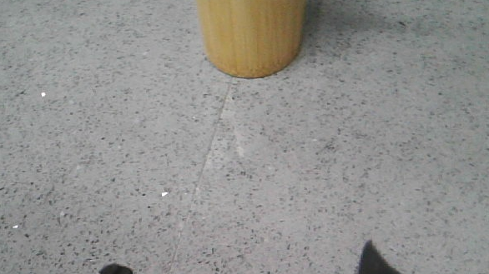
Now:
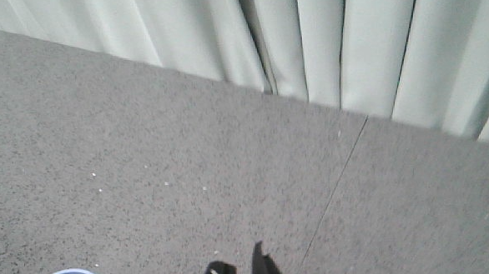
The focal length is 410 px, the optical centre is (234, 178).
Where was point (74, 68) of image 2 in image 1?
out of view
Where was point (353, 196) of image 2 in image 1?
out of view
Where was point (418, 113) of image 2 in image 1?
out of view
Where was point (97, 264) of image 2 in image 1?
out of view
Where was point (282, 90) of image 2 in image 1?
out of view
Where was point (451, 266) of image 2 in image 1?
out of view
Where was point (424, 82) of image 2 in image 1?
out of view
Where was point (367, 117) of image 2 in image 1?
out of view
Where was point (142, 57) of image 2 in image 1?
out of view
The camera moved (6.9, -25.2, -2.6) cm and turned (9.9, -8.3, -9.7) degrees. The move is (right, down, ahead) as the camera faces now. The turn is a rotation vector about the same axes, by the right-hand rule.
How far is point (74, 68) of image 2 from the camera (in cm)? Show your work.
Match in image 1: out of view, so can't triangulate
Depth ≈ 74.5 cm
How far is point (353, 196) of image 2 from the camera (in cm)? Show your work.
Match in image 1: out of view, so can't triangulate
Depth ≈ 50.7 cm
